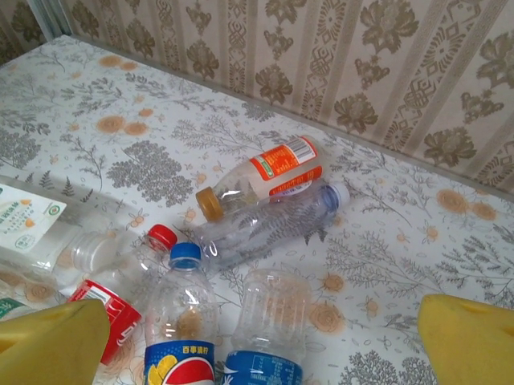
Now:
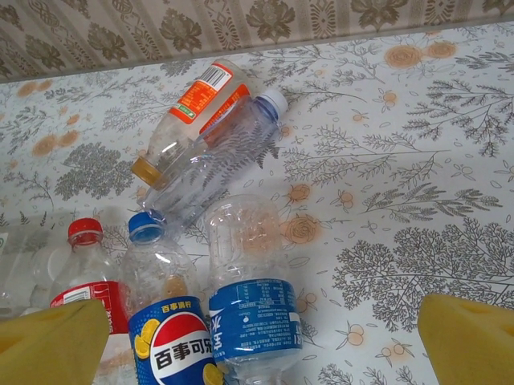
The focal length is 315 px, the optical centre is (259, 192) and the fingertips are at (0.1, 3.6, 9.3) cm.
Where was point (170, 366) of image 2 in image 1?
out of view
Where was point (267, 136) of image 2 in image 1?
[320, 217]
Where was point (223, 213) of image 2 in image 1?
[266, 280]
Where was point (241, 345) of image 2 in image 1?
out of view
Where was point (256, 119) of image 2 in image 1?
[316, 199]
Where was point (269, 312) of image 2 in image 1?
out of view
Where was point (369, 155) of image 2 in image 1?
[401, 276]
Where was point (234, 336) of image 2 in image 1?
out of view
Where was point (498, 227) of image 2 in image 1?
out of view
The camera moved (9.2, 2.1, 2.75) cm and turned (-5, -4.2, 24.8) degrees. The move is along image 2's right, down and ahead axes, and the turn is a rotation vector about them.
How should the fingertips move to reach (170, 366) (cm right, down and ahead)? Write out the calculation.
Same point in image 1: out of view, so can't triangulate
Depth ≈ 20.4 cm
Right of the camera ≈ -5.8 cm
Down from the camera ≈ 11.5 cm
From the fingertips = (right, down, depth) − fingertips = (-5.8, 11.5, 20.4) − (0.1, 3.6, 9.3) = (-5.9, 7.9, 11.1) cm
Is that point where the fingertips would close? no
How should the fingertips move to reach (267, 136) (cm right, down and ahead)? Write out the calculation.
Same point in image 1: (320, 217)
Lens distortion: small
With the camera's turn undone = (320, 217) rotated by (5, 4.2, -24.8) degrees = (343, 157)
Shift in x = 343 − 267 = 76 px
Pixels from centre = 343 − 259 = 84 px
Depth = (focal length × move right − pixels from centre × move ahead) / shift = (315 × 9.2 − 84 × 2.75) / 76 = (2898 − 231) / 76 = 2667 / 76 = 35.1 cm
Right of the camera = (x − centre x) × depth / focal length = (267 − 259) × 35.1 / 315 = 0.9 cm
Down from the camera = (y − centre y) × depth / focal length = (136 − 192) × 35.1 / 315 = -6.2 cm
From the fingertips = (right, down, depth) − fingertips = (0.9, -6.2, 35.1) − (0.1, 3.6, 9.3) = (0.8, -9.8, 25.8) cm
Is that point where the fingertips would close? no
